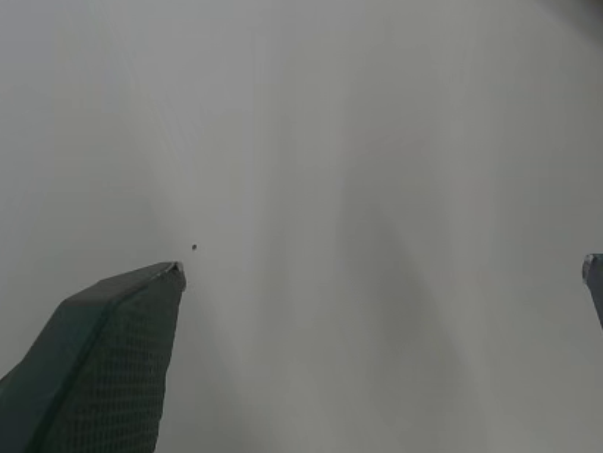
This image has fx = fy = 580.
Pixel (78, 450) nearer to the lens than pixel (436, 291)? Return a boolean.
true

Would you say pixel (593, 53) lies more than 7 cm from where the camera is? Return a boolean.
true

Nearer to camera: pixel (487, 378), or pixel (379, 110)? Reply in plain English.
The nearer to the camera, of pixel (487, 378) and pixel (379, 110), is pixel (487, 378).

